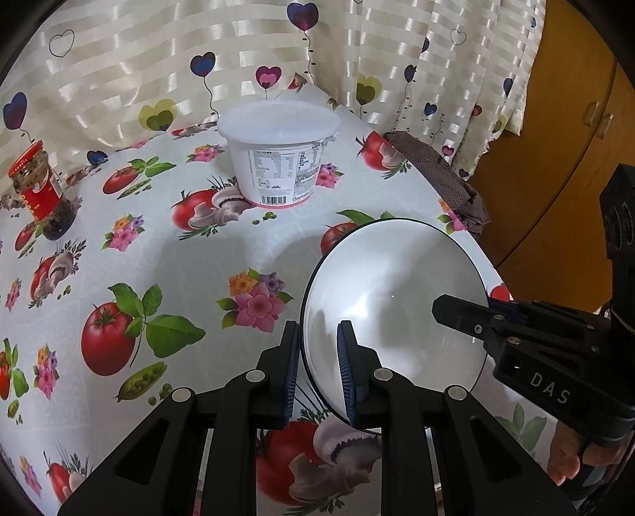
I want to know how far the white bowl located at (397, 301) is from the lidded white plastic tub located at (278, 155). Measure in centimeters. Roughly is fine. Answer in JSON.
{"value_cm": 15}

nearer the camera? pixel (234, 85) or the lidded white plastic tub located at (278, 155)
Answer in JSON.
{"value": "lidded white plastic tub located at (278, 155)"}

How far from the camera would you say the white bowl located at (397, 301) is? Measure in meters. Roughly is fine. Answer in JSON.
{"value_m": 0.17}

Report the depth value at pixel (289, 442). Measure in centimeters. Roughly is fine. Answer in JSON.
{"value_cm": 13}

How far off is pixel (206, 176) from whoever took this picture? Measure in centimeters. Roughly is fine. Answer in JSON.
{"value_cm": 27}

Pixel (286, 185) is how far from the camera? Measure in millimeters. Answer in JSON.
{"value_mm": 221}

